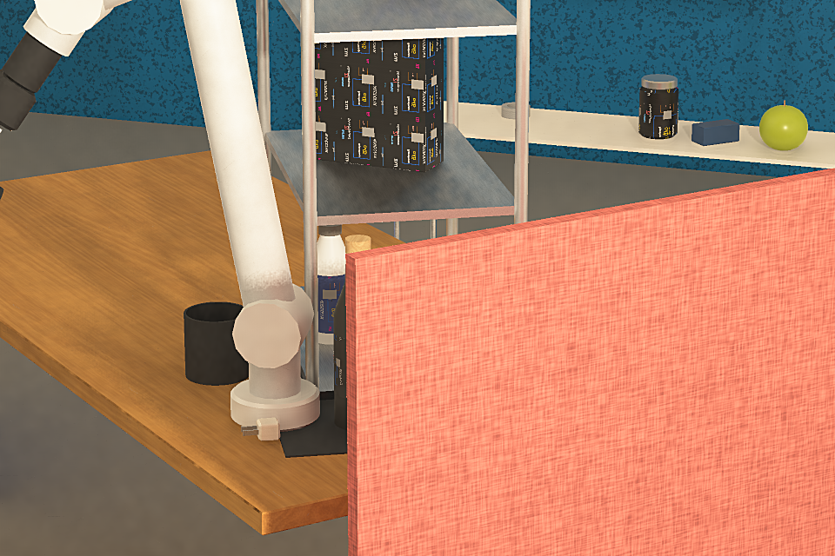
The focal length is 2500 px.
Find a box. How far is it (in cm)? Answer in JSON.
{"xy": [380, 102], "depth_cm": 319.1}
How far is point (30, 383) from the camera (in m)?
5.030
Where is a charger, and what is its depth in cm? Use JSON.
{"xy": [263, 429], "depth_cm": 294.1}
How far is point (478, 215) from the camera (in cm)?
304.4
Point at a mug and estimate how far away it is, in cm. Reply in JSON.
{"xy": [212, 344], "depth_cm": 311.7}
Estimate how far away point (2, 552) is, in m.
4.249
